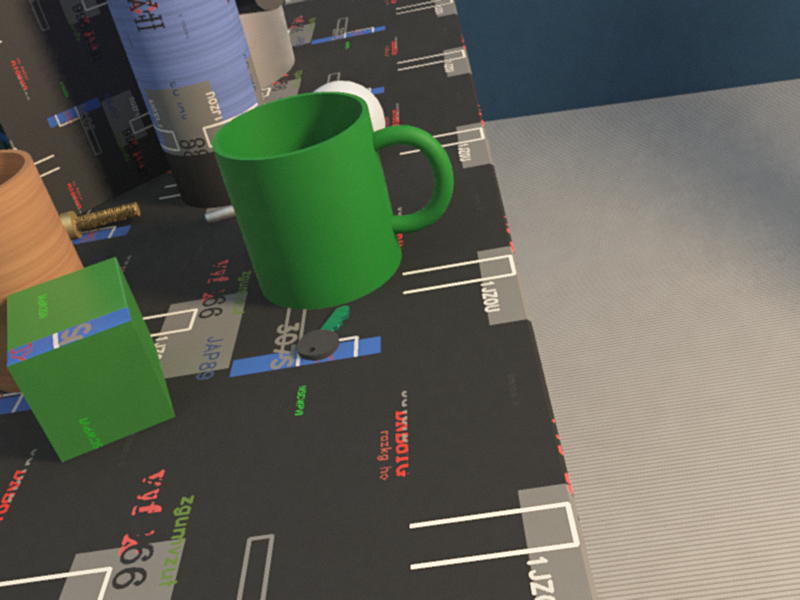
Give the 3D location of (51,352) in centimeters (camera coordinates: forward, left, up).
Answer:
(35.8, 14.7, -2.2)

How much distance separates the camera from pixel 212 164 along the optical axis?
0.56 metres

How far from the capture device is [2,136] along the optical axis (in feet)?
1.88

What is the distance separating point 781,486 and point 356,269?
1222mm

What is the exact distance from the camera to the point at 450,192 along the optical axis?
44.7 cm

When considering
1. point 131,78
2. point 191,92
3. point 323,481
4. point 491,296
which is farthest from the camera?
point 131,78

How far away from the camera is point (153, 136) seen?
631 millimetres

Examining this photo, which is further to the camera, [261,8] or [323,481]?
[261,8]

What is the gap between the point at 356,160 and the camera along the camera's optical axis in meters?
0.42

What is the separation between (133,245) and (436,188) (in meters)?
0.22

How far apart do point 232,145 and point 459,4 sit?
240.5 cm

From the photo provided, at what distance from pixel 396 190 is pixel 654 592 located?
3.266ft

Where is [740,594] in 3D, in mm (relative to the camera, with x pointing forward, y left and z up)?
(1270, -509, -441)

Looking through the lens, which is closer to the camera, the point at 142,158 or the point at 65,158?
the point at 65,158

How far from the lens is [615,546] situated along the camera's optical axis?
1.38 meters

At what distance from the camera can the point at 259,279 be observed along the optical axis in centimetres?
46.4

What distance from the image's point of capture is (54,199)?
0.60 meters
